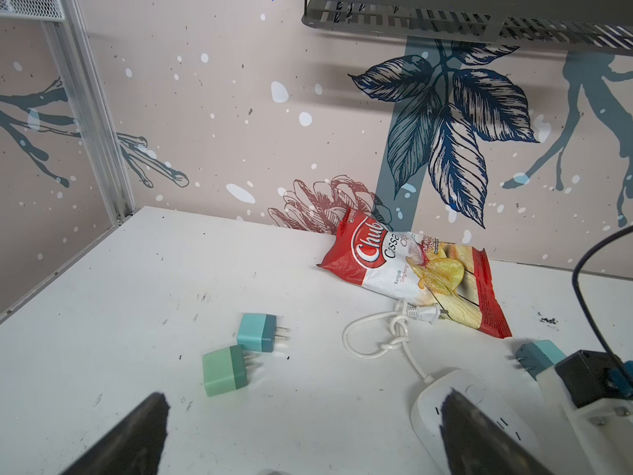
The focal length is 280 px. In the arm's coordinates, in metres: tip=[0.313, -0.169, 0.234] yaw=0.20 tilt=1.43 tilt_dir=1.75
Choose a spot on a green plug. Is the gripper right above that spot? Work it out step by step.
Green plug: at (224, 369)
Where the gripper would land: below the picture
Error right in the picture ≈ -0.065 m
Error up in the picture ≈ 0.139 m
Picture right, in the arm's axes = (cos(yaw), sin(yaw)) = (cos(0.20), sin(0.20)) = (0.980, 0.199)
Picture up, in the arm's axes = (-sin(yaw), cos(yaw)) = (-0.199, 0.980)
Move = error right × picture right + error up × picture up = -0.065 × (0.980, 0.199) + 0.139 × (-0.199, 0.980) = (-0.091, 0.123) m
Target = tip + move = (0.313, -0.169) + (-0.091, 0.123) = (0.222, -0.046) m
Distance to move = √((-0.091)² + 0.123²) = 0.153 m
Lined up (within 0.02 m)? 0.153 ≥ 0.02, so no
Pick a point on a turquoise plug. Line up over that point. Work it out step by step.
Turquoise plug: at (256, 332)
Where the gripper would land: below the picture
Error right in the picture ≈ -0.034 m
Error up in the picture ≈ 0.186 m
Picture right, in the arm's axes = (cos(yaw), sin(yaw)) = (cos(0.20), sin(0.20)) = (0.980, 0.199)
Picture up, in the arm's axes = (-sin(yaw), cos(yaw)) = (-0.199, 0.980)
Move = error right × picture right + error up × picture up = -0.034 × (0.980, 0.199) + 0.186 × (-0.199, 0.980) = (-0.070, 0.176) m
Target = tip + move = (0.313, -0.169) + (-0.070, 0.176) = (0.243, 0.007) m
Distance to move = √((-0.070)² + 0.176²) = 0.189 m
Lined up before the move (within 0.02 m)? 0.189 ≥ 0.02, so no
